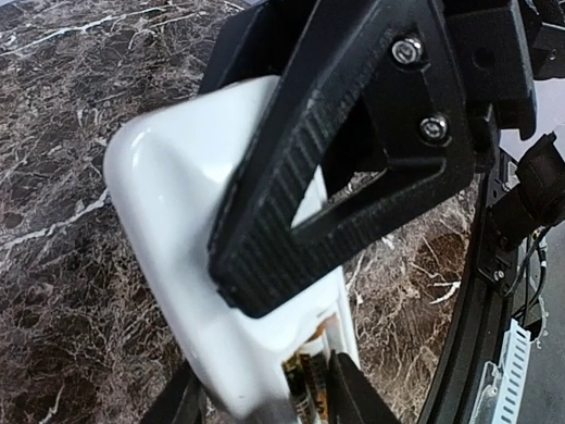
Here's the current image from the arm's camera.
<question>which one closer to gripper, the battery located at (303, 390) or the remote located at (175, 227)?</question>
<answer>The battery.</answer>
